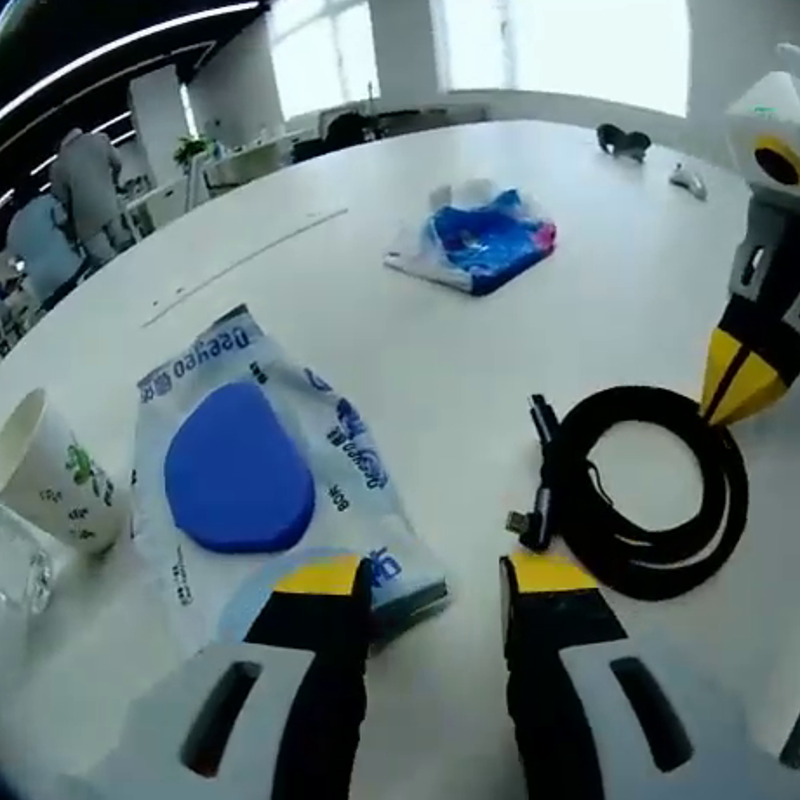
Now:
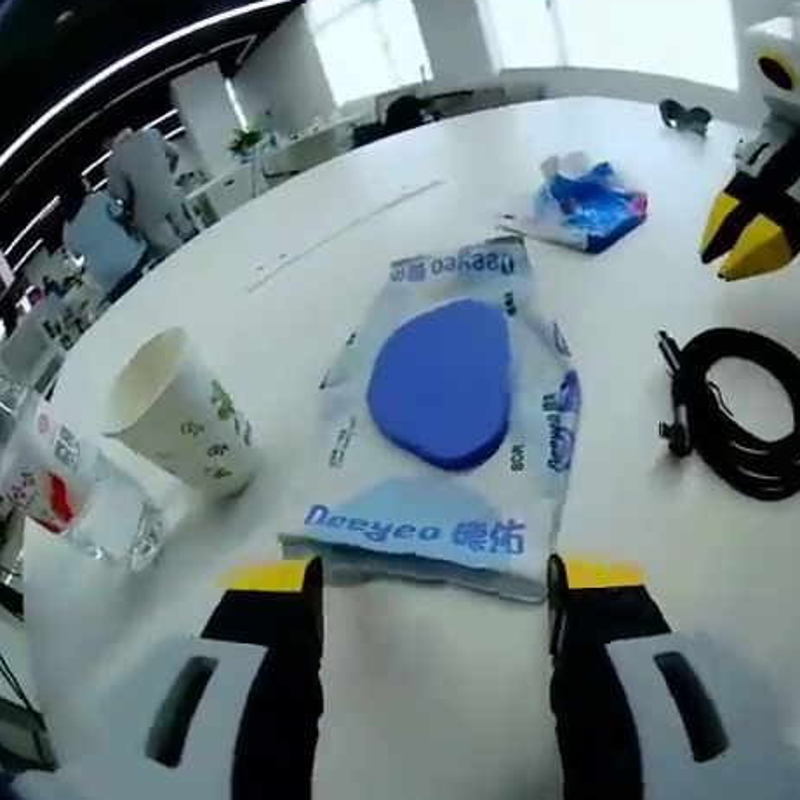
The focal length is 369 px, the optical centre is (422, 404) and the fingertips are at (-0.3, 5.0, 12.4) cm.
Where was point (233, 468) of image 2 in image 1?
[96, 529]
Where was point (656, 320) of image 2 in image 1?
[540, 376]
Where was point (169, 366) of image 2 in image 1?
[27, 435]
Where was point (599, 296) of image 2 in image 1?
[478, 346]
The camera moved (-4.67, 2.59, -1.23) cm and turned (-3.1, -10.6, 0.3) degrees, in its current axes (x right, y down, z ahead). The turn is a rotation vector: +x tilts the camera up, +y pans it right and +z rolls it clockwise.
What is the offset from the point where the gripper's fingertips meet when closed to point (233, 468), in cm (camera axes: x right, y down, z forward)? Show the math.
In image 1: (96, 529)
Lens distortion: too large to triangulate
Estimated depth: about 17.5 cm
Right of the camera: about -10.0 cm
Down from the camera: about 3.4 cm
Offset = (right, down, depth) - fingertips = (-10.0, 3.4, 17.5) - (-0.3, 5.0, 12.4) = (-9.7, -1.6, 5.1) cm
Between the fingers? no
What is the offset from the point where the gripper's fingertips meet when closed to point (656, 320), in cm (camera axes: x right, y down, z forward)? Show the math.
In image 1: (540, 376)
Lens distortion: too large to triangulate
Estimated depth: about 19.0 cm
Right of the camera: about 14.4 cm
Down from the camera: about -5.2 cm
Offset = (right, down, depth) - fingertips = (14.4, -5.2, 19.0) - (-0.3, 5.0, 12.4) = (14.7, -10.2, 6.6) cm
Between the fingers? no
